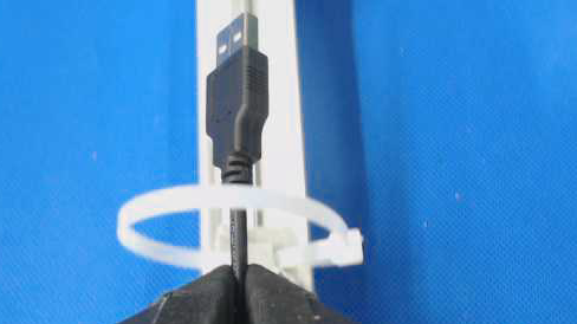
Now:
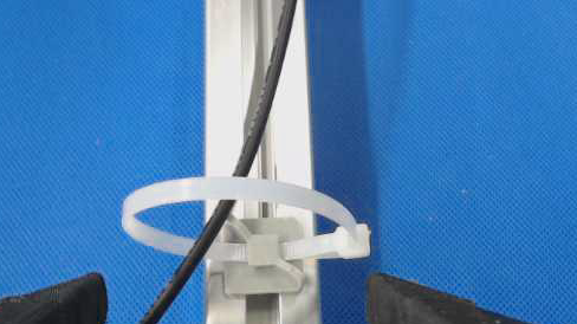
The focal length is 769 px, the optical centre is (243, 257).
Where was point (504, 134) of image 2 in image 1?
[495, 137]
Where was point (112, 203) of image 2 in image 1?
[109, 215]
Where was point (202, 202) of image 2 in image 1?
[198, 212]
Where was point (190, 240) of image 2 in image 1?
[187, 250]
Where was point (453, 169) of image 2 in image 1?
[446, 173]
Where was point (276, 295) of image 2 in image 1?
hidden
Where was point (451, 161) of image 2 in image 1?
[443, 165]
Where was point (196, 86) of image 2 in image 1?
[190, 97]
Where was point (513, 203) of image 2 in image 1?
[506, 206]
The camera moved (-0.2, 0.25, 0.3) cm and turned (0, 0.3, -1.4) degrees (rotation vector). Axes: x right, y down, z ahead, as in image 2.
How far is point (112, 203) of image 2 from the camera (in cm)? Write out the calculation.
In image 1: (109, 215)
Lens distortion: small
With the camera's turn undone = (109, 215) rotated by (0, -0.3, 1.4) degrees = (106, 212)
Disparity in y = 212 - 203 = 9 px, too small to triangulate
Estimated depth: about 23.2 cm
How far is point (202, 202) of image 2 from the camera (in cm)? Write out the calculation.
In image 1: (198, 212)
Lens distortion: small
With the camera's turn undone = (198, 212) rotated by (0, -0.3, 1.4) degrees = (195, 211)
Disparity in y = 211 - 202 = 9 px, too small to triangulate
Estimated depth: about 23.4 cm
